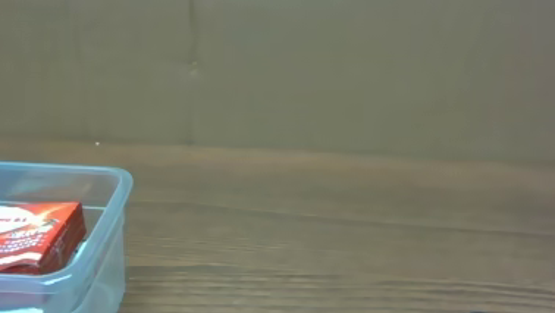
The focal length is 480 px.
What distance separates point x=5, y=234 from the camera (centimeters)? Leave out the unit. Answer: 30.1
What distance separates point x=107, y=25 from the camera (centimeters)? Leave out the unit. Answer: 57.6
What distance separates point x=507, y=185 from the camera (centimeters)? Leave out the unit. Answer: 57.7
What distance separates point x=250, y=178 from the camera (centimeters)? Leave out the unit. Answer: 55.6
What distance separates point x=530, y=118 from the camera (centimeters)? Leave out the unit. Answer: 62.5
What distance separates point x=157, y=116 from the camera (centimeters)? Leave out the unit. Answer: 62.1
